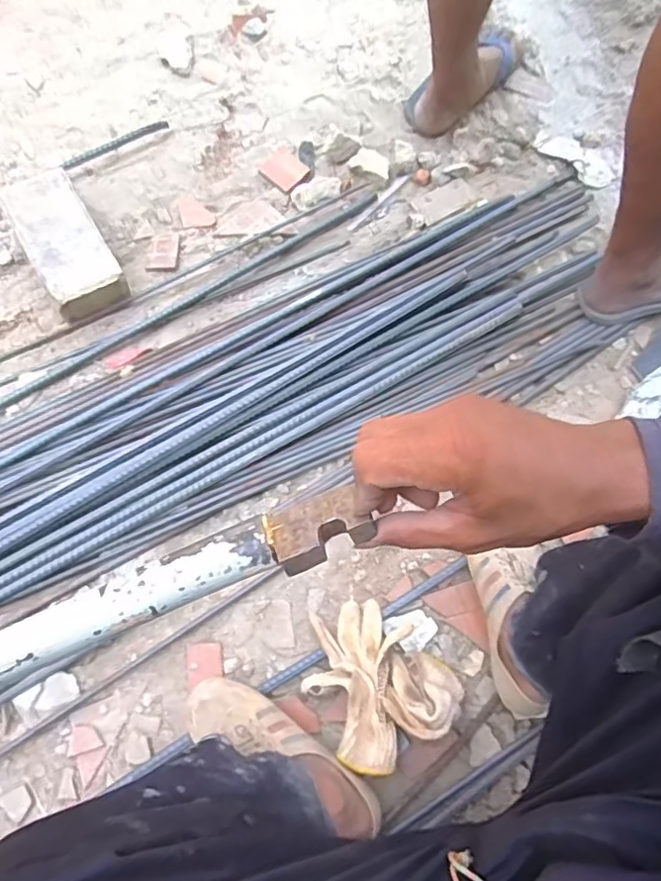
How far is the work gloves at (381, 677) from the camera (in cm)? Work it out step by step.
Endpoints: (343, 603), (439, 739)
Physical size ≈ 19.3 cm
Size in the image = √((439 − 343)² + (739 − 603)²) = 166 px
Focal length ≈ 590 px
Depth = focal length × physical size ÷ size in the image = 590 × 19.3 ÷ 166 = 68.6 cm
